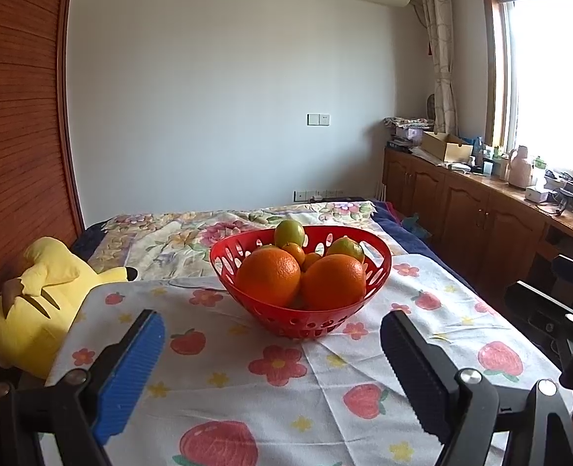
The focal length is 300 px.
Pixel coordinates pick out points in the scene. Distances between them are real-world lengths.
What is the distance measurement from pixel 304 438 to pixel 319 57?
2.32 metres

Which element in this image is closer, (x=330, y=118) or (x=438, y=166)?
(x=438, y=166)

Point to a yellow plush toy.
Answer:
(36, 304)

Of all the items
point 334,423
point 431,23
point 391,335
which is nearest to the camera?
point 391,335

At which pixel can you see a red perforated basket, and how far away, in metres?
[301,323], 0.333 metres

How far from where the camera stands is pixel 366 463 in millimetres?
220

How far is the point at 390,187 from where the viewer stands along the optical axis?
2379 mm

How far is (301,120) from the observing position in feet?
7.13

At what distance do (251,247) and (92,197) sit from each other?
2181 millimetres

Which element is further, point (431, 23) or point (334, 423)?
point (431, 23)

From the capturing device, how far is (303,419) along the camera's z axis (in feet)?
0.90

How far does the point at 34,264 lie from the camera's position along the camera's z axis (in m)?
0.54

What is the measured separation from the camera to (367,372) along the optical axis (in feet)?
1.09

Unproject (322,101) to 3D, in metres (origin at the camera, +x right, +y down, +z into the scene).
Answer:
(0.284, -1.001, 2.140)

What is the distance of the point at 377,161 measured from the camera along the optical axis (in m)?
2.43

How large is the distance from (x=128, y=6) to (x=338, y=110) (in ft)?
5.99

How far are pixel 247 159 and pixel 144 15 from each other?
1.40 meters

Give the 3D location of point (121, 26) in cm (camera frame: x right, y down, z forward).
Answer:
(-118.3, -150.2, 156.2)

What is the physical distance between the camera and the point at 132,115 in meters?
1.88
